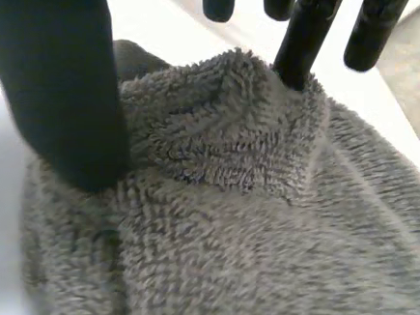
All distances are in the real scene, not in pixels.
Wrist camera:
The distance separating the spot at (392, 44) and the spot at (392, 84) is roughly 96 millimetres.
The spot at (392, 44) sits 782 millimetres from the camera.
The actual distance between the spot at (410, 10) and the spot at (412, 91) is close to 174 millimetres.
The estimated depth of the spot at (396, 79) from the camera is 753 millimetres.
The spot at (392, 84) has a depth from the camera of 753 millimetres.
